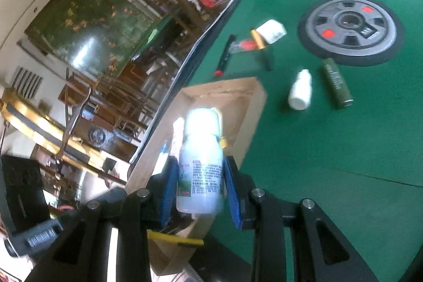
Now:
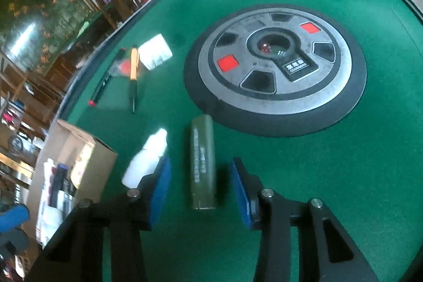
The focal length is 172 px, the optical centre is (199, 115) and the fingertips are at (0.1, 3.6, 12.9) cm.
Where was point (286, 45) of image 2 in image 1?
[356, 21]
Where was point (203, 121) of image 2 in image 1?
[329, 61]
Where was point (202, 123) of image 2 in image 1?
[330, 62]
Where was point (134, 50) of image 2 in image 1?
[253, 30]
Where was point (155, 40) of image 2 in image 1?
[269, 22]
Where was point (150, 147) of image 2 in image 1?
[303, 77]
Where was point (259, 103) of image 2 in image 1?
[354, 51]
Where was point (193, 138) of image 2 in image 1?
[327, 69]
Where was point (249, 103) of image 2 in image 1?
[348, 51]
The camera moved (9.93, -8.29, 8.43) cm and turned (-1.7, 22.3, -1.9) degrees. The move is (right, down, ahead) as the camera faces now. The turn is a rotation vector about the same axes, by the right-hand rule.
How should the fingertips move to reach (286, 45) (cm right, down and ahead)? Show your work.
In image 1: (356, 21)
Lens distortion: too large to triangulate
Estimated depth ≈ 16.9 cm
Right of the camera ≈ 10.0 cm
Down from the camera ≈ -8.1 cm
From the fingertips = (right, down, depth) - fingertips = (10.0, -8.1, 16.9) - (0.1, 3.6, 12.9) = (9.9, -11.7, 4.0) cm
Is that point where the fingertips would close? no
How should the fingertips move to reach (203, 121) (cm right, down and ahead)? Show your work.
In image 1: (329, 61)
Lens distortion: too large to triangulate
Estimated depth ≈ 14.9 cm
Right of the camera = (x - centre x) * depth / focal length = (203 - 199) * 14.9 / 172 = 0.3 cm
Down from the camera = (y - centre y) * depth / focal length = (121 - 115) * 14.9 / 172 = 0.5 cm
From the fingertips = (right, down, depth) - fingertips = (0.3, 0.5, 14.9) - (0.1, 3.6, 12.9) = (0.2, -3.1, 2.0) cm
Is that point where the fingertips would close? no
